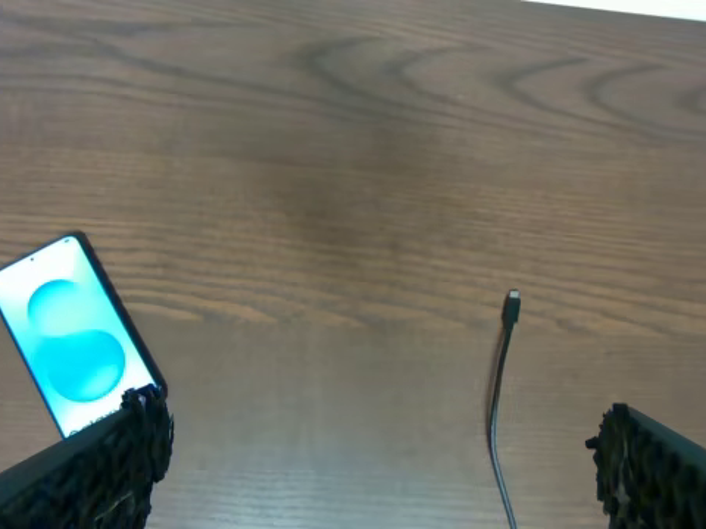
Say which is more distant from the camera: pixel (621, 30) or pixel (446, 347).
pixel (621, 30)

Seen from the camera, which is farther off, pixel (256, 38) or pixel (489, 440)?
pixel (256, 38)

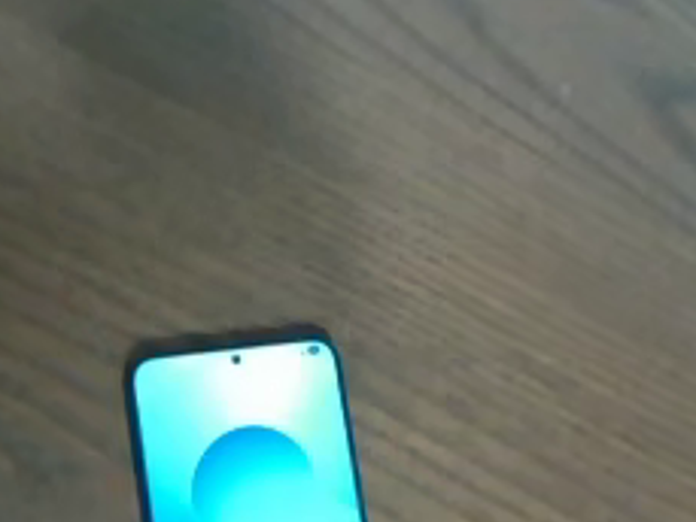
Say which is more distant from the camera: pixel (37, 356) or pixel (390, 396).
pixel (390, 396)

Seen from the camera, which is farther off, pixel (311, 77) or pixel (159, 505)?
pixel (311, 77)

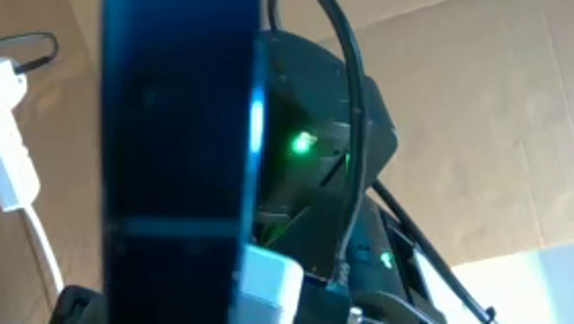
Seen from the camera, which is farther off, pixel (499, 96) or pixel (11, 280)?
pixel (499, 96)

